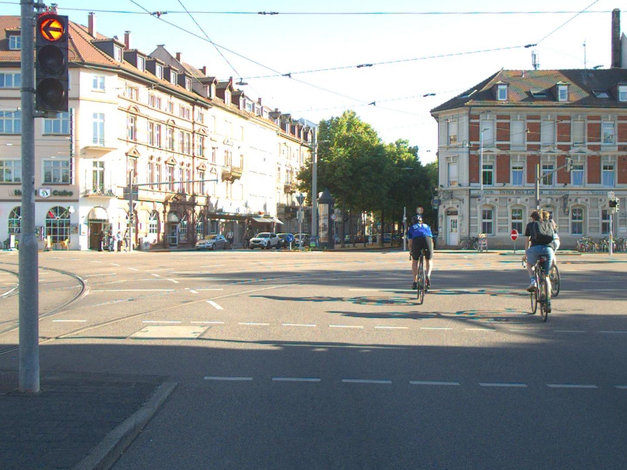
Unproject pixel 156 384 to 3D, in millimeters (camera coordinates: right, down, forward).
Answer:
(-1439, 1312, 6507)

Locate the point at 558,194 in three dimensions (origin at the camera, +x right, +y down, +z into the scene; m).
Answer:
(20.14, -3.18, 57.71)

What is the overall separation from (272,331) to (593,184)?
2107 inches

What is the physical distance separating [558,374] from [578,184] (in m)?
54.3

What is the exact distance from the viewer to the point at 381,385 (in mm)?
6876

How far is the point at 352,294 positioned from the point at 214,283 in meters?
4.07

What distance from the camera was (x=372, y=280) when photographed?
19285mm

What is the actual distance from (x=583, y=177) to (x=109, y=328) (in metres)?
54.4

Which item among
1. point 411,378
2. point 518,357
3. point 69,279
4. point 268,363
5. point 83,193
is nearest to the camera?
point 411,378

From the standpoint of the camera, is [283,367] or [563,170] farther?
[563,170]

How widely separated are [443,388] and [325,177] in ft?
203

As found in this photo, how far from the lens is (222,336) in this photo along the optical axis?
934 centimetres

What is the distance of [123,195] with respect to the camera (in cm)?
6013

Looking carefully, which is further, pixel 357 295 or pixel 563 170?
pixel 563 170

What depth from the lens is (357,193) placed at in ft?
225

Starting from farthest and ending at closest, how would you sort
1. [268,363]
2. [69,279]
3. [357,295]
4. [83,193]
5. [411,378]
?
[83,193] > [69,279] > [357,295] > [268,363] > [411,378]

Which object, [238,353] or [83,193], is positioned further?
[83,193]

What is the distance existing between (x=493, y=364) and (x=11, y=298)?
10.2 metres

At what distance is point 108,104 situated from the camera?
2298 inches

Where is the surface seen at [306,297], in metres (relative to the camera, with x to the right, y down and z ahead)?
(-0.15, 1.25, 14.85)

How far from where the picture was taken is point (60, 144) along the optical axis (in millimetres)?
57296

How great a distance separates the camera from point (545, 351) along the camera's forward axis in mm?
8863

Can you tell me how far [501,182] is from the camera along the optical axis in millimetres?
57646
